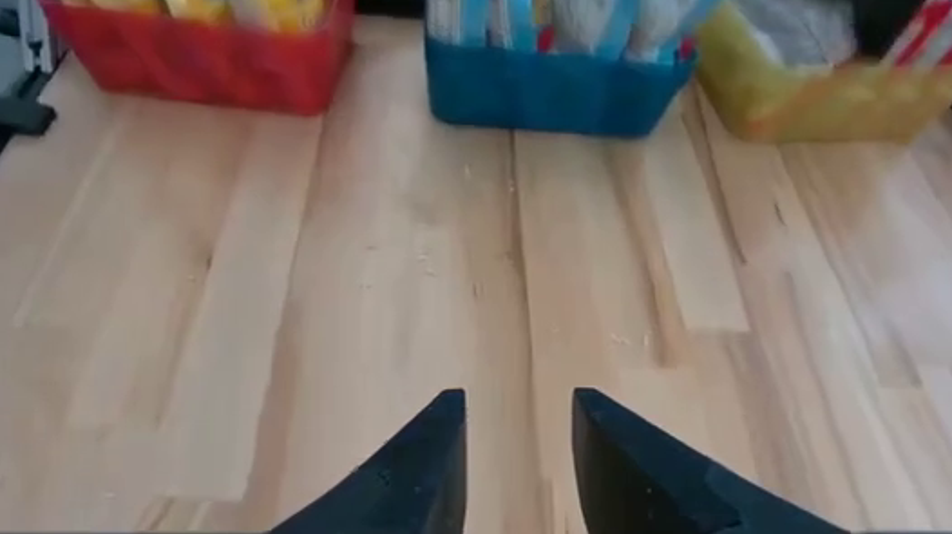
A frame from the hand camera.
### Homework: given the wrist camera view, must the robot's hand move up or down to point directly at the red tray at (192, 62)?
Up

### Which way is the red tray at (192, 62), left or right of the gripper jaws?
Left

### Looking down from my wrist, is the blue tray at (556, 85) off to my left?
No

### Need the vertical delta between the gripper's pointing axis and the blue tray at (556, 85) in gripper coordinates.
5.9cm up

### How far is it, along the gripper's heading, from the fingertips to the red tray at (192, 62)?
About 32.3cm

